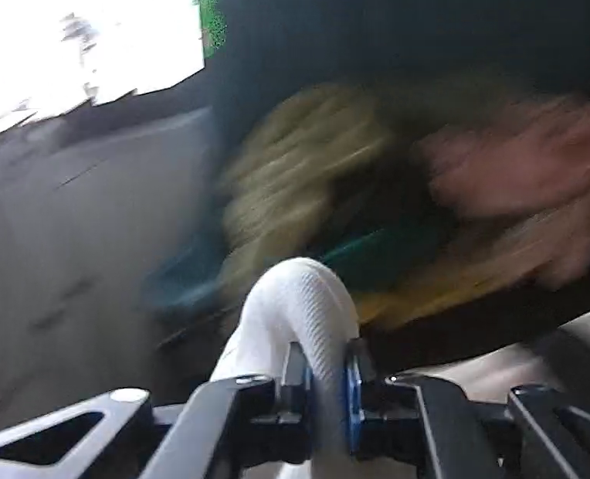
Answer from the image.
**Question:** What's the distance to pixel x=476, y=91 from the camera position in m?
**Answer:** 1.33 m

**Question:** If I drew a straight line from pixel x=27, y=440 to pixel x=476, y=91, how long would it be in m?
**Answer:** 1.40 m

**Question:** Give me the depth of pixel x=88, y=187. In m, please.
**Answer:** 1.54 m

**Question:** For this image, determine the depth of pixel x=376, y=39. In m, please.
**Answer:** 1.51 m

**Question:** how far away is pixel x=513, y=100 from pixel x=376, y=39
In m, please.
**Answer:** 0.42 m

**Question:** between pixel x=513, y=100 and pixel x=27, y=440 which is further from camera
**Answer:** Pixel x=513, y=100

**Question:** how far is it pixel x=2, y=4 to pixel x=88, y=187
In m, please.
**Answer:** 0.69 m

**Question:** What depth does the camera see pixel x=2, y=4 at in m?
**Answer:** 1.56 m

